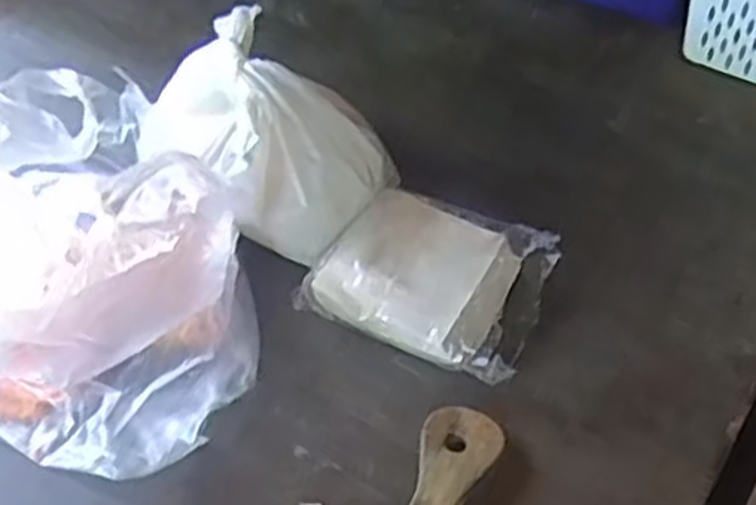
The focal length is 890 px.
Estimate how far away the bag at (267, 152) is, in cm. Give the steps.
Edge pixels: (179, 64), (341, 234)
Physical span ≈ 16.6 cm
Span in pixels = √((341 − 179)² + (234 − 64)²) = 235 px
Depth = focal length × physical span / span in pixels = 890 × 16.6 / 235 = 62.9 cm
